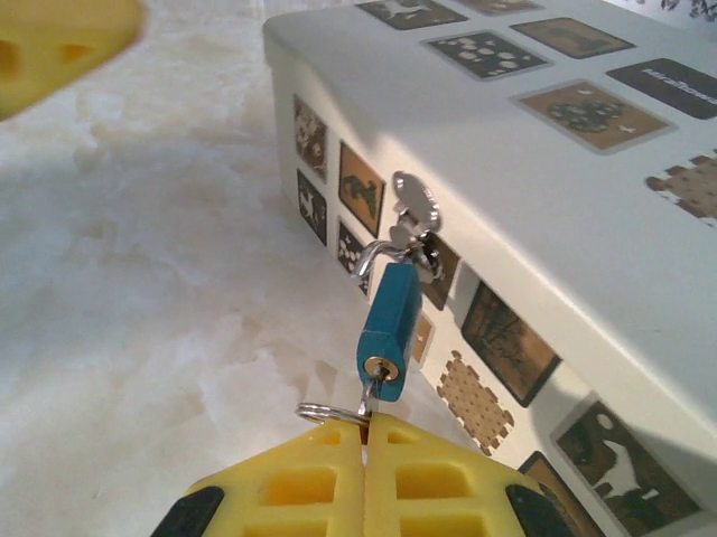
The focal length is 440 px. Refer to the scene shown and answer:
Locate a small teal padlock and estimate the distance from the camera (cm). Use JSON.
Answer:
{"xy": [389, 317], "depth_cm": 9.7}

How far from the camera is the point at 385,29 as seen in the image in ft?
0.577

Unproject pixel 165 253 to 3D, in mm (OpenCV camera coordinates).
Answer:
(-89, -9, 201)

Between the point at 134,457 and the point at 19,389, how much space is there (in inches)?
2.04

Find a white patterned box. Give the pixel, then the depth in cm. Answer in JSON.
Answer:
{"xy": [538, 190], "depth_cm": 10.8}

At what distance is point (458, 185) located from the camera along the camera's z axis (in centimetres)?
10.8

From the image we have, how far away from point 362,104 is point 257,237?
10.0 cm

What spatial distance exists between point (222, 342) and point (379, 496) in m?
0.123

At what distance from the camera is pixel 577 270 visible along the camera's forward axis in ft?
0.299

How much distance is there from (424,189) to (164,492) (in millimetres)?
119

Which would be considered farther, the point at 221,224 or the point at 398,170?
the point at 221,224

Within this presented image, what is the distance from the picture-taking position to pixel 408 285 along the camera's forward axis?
4.13 inches

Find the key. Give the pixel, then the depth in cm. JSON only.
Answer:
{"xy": [368, 394], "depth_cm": 9.7}

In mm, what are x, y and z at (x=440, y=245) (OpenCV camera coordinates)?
(23, -8, 124)

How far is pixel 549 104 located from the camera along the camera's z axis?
0.456ft

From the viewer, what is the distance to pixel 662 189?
11.1 centimetres

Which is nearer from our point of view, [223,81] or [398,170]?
[398,170]

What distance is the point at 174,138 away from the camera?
267mm

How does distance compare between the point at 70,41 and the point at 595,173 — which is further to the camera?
the point at 595,173

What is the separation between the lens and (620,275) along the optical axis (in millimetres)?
91

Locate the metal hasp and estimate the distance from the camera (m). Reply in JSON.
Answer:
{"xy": [411, 213], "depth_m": 0.128}
